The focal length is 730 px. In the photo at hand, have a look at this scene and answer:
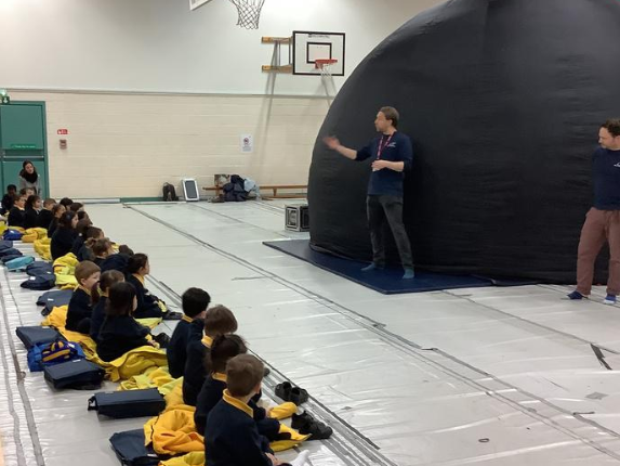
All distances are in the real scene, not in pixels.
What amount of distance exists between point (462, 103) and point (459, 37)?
2.86 ft

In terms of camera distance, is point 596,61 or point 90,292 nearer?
point 90,292

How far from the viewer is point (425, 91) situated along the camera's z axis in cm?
845

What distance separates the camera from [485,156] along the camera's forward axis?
26.1 ft

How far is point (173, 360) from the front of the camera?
4.70 m

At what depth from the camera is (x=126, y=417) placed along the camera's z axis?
168 inches

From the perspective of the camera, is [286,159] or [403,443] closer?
[403,443]

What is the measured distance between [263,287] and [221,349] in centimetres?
415

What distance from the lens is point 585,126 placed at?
309 inches

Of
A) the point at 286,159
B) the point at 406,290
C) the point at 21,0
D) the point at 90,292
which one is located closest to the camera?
the point at 90,292

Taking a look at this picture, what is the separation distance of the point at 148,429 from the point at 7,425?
926 millimetres

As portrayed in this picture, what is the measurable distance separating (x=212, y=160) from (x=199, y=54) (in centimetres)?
271

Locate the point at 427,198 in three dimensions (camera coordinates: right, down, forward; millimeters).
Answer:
(1320, -383, 8232)

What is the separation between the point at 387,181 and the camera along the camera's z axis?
8.10 metres

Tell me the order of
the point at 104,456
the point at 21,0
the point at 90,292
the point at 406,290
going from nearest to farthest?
the point at 104,456 < the point at 90,292 < the point at 406,290 < the point at 21,0

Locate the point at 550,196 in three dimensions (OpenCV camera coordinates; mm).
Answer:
(2529, -383, 7813)

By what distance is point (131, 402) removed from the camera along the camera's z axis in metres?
4.26

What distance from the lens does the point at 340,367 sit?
17.2 ft

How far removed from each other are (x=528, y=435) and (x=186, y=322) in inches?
84.4

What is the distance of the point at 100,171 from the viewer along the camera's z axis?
17.6 meters

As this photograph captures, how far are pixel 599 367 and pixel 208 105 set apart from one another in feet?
48.1

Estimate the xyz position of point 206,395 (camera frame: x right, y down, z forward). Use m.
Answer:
(-0.54, 0.84, 3.75)
